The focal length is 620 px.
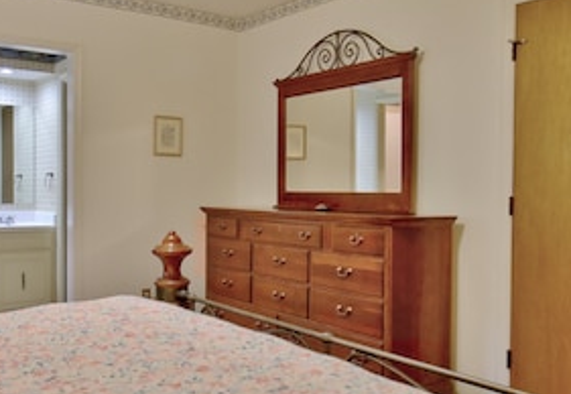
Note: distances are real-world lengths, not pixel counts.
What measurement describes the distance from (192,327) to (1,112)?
13.8 ft

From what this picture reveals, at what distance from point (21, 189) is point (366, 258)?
11.2 feet

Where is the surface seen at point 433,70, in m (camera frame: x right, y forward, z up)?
(0.80, 3.52, 0.70)

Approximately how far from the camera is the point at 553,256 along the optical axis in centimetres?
303

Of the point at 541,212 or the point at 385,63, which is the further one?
the point at 385,63

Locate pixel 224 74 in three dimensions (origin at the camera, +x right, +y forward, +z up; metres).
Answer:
(-0.49, 4.77, 0.96)

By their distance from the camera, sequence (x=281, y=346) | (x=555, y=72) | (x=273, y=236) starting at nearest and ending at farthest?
(x=281, y=346)
(x=555, y=72)
(x=273, y=236)

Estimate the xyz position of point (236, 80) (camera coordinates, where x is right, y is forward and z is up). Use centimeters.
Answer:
(-40, 485, 92)

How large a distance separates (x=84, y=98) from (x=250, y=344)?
9.62 ft

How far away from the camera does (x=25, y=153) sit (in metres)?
5.18

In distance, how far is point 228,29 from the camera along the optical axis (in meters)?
4.77

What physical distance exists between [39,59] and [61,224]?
1551 millimetres

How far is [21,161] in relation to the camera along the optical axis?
5188 mm

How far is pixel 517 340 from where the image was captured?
3.17 m

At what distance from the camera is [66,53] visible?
3.94 meters

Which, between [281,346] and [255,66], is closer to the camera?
[281,346]

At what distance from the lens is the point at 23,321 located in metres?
1.73

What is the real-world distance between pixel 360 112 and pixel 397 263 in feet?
3.73

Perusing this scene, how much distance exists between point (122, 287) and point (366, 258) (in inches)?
74.1

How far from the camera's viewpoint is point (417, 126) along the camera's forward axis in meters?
3.60

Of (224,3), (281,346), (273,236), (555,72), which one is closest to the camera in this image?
(281,346)

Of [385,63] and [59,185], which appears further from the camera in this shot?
[59,185]

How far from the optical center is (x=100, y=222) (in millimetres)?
4089
